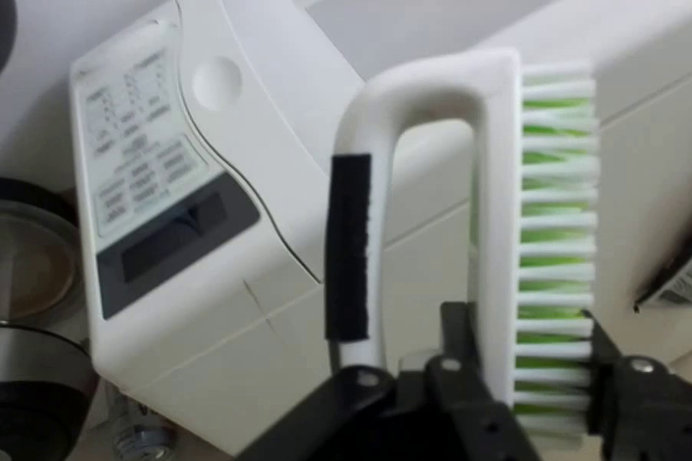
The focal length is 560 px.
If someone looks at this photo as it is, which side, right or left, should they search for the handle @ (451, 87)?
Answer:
right
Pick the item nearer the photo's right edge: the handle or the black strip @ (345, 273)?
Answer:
the handle
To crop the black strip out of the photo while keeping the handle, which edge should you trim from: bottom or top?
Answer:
bottom
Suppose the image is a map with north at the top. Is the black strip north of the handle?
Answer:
no
